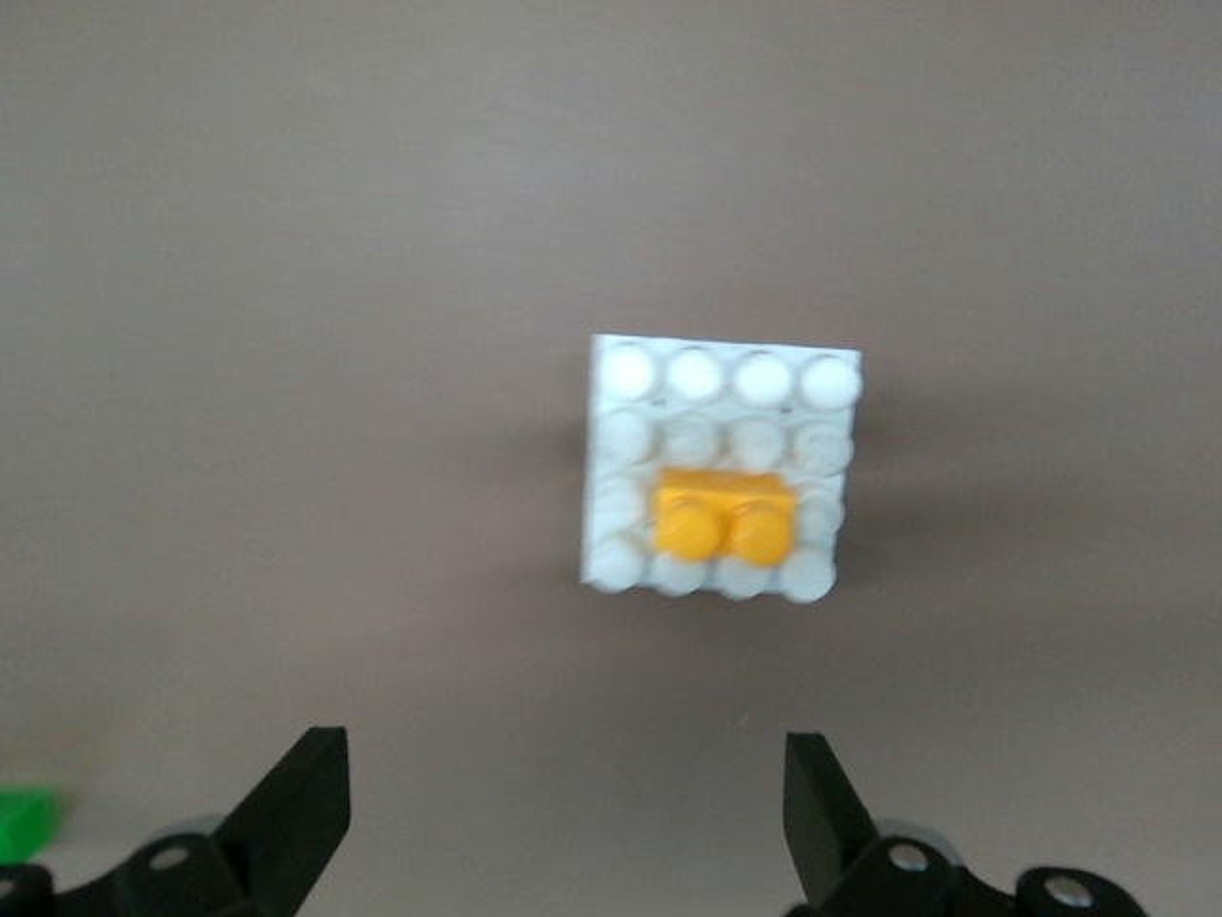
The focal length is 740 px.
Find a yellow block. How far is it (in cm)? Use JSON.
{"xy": [711, 514], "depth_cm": 32.8}
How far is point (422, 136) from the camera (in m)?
0.338
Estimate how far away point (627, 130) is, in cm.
33.6
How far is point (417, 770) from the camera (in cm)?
42.1
